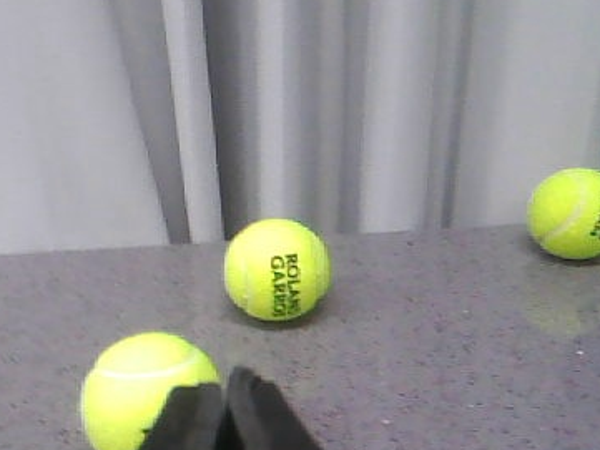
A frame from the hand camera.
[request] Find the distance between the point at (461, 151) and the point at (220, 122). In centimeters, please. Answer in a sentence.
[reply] The actual distance between the point at (461, 151) and the point at (220, 122) is close to 19.7 cm.
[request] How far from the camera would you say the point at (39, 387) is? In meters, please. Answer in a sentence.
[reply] Seen from the camera, the point at (39, 387) lies at a depth of 0.467 m.
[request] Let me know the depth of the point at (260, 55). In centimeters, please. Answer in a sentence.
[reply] The point at (260, 55) appears at a camera distance of 61.8 cm.
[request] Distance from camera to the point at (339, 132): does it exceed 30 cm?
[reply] yes
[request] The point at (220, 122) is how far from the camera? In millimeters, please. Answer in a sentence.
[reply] The distance between the lens and the point at (220, 122) is 644 mm.
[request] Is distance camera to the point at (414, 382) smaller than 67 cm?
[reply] yes
